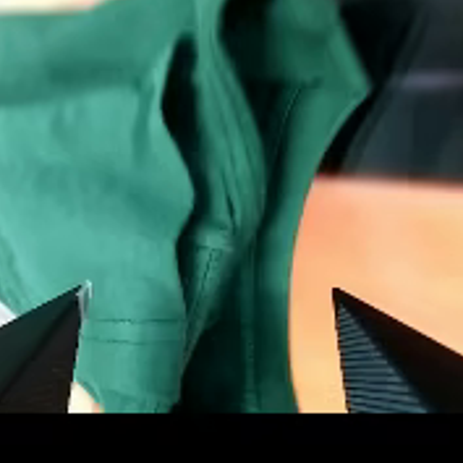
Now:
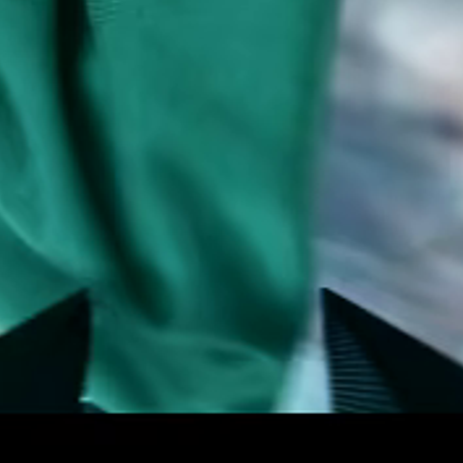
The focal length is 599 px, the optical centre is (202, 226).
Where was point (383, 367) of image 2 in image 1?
on the gripper
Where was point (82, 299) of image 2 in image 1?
on the gripper
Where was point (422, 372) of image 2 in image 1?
on the gripper
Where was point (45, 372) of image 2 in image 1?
on the gripper
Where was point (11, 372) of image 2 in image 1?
on the gripper
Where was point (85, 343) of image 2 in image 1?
on the gripper
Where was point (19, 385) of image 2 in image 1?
on the gripper
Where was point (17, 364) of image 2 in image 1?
on the gripper
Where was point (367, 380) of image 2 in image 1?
on the gripper
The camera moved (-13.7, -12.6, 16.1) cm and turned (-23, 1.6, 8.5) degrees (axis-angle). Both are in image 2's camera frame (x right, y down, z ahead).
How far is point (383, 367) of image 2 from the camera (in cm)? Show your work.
Match in image 1: it moves with the camera, so can't triangulate
Depth by eye ≈ 12.4 cm
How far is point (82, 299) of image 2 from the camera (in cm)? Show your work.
Match in image 1: it moves with the camera, so can't triangulate
Depth by eye ≈ 15.5 cm
